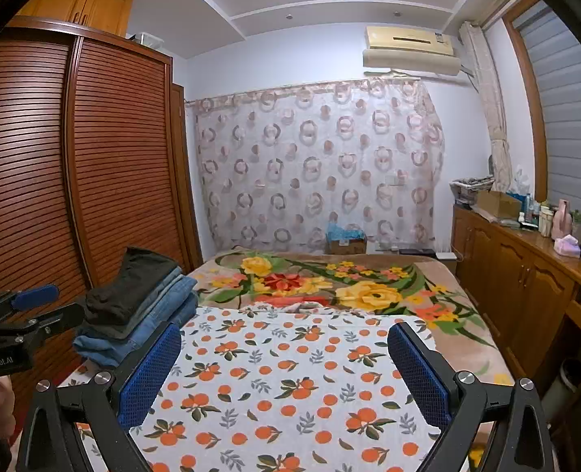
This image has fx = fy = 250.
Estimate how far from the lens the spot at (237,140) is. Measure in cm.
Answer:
~216.9 cm
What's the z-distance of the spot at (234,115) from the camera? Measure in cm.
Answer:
~211.5 cm
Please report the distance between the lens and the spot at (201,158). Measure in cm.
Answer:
~230.1 cm
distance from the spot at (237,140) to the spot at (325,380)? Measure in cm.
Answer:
~220.1 cm
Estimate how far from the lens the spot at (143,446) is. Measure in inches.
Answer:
~8.1 in
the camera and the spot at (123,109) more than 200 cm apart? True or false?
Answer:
false
